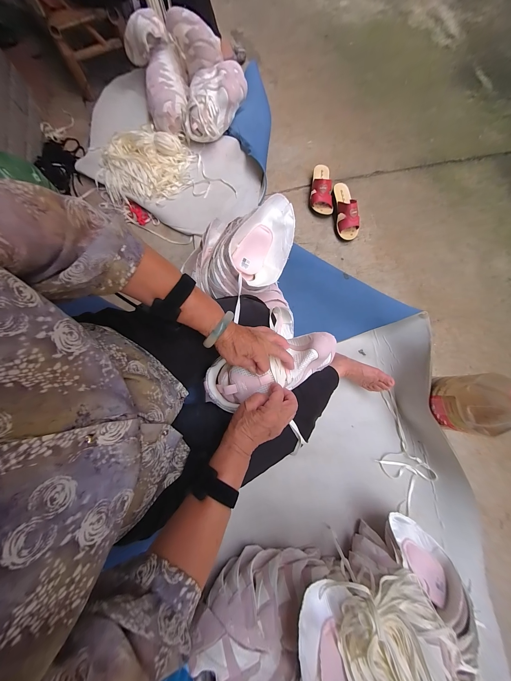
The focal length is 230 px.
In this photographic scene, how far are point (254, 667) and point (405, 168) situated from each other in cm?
164.1

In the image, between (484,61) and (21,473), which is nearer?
(21,473)

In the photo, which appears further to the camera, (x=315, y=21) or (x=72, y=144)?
(x=315, y=21)

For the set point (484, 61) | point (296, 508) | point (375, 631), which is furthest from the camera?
point (484, 61)

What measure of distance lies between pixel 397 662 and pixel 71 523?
2.062 ft

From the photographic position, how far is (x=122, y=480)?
0.225m

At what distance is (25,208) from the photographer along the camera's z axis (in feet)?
0.633

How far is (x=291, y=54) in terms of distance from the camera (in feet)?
3.452

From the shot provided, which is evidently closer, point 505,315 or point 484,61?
point 505,315

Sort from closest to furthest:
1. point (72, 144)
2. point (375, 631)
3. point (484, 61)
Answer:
point (375, 631) < point (72, 144) < point (484, 61)

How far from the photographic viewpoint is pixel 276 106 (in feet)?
3.337

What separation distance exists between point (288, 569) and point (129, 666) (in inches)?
21.23

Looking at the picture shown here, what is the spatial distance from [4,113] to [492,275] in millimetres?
1834

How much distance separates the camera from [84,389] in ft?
0.657

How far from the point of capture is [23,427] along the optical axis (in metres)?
0.161

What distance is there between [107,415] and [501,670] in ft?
3.952

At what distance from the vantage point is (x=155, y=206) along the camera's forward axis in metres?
0.861

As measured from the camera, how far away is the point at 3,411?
15.0 centimetres

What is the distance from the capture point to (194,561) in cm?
23.7

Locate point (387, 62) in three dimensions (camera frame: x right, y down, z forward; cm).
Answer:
(62.5, -132.2, 107.4)

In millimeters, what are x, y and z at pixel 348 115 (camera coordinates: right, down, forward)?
(413, -1006, 1010)

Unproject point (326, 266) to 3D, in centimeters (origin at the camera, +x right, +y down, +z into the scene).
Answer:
(24.0, -24.9, 76.5)

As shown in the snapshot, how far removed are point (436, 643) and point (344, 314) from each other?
2.403ft
